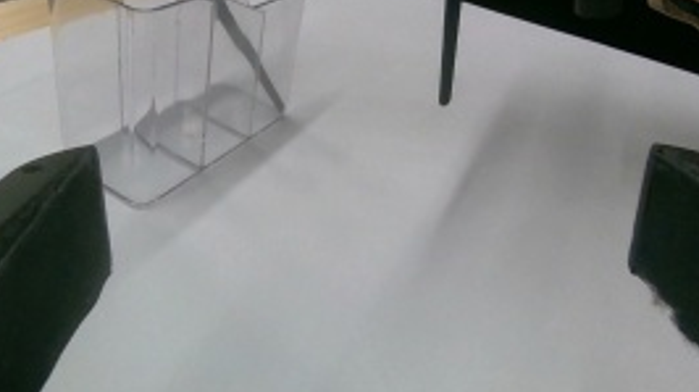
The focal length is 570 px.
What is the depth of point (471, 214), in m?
0.308
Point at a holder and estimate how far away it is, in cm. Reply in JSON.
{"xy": [174, 64], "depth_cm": 24.5}
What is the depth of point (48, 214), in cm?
6.9
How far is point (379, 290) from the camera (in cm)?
25.2
